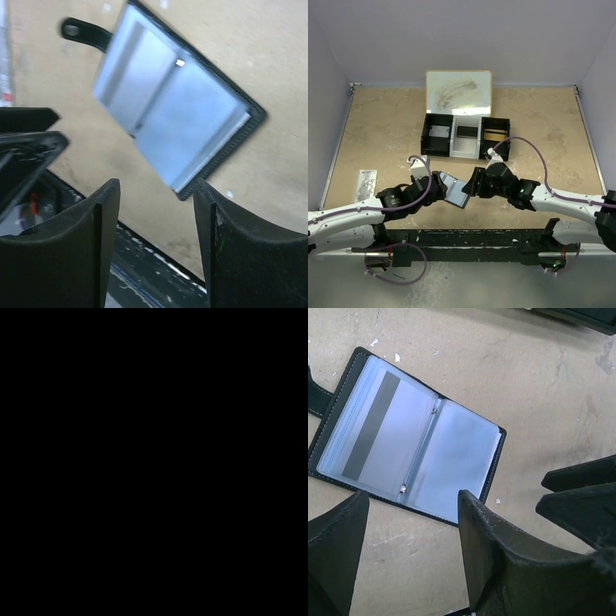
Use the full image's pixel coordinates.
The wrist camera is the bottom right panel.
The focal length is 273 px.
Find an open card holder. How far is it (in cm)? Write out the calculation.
Position in the image: (403, 445)
Opposite edges: (371, 494), (411, 377)
Apparent span = √((411 − 371)² + (494 − 377)²) = 124 px
Actual span ≈ 9.8 cm
Distance = focal length × actual span / apparent span = 273 × 9.8 / 124 = 21.6 cm
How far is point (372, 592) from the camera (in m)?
0.220
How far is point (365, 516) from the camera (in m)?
0.138
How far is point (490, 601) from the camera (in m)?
0.078
